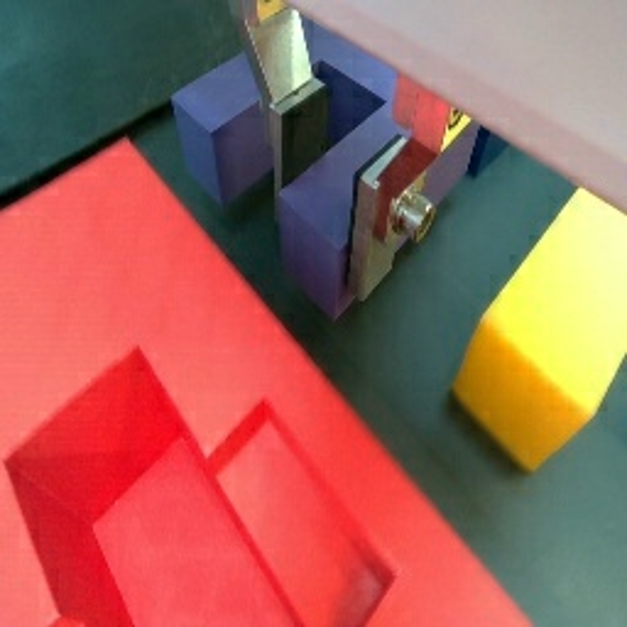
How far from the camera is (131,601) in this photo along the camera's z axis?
0.114 meters

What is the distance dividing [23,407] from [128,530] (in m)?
0.049

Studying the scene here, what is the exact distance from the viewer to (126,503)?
4.98 inches

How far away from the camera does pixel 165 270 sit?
0.362ft

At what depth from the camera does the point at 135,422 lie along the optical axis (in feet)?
0.374

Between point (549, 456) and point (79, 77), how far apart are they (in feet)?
0.869

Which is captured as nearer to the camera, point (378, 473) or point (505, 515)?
point (378, 473)

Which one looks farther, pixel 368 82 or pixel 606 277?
pixel 368 82

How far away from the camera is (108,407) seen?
0.337 feet

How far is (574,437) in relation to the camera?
14.5 centimetres

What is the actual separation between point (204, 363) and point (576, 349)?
0.113 m

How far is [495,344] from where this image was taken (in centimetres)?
12.5

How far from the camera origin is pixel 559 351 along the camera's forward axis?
0.390ft

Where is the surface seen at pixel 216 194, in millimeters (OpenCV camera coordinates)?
(-44, -45, 191)

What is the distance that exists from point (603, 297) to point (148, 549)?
16.2 cm

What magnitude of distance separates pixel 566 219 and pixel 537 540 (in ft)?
0.293

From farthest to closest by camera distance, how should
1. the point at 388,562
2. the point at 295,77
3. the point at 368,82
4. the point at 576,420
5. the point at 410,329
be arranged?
1. the point at 368,82
2. the point at 410,329
3. the point at 295,77
4. the point at 576,420
5. the point at 388,562

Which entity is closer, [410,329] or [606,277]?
[606,277]

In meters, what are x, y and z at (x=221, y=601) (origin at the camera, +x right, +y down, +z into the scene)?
(-0.025, 0.064, 0.114)

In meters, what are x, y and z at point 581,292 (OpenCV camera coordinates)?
(0.094, -0.006, 0.130)

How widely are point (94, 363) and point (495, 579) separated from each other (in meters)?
0.131

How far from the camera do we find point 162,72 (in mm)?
231

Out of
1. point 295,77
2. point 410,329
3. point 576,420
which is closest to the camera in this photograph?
point 576,420
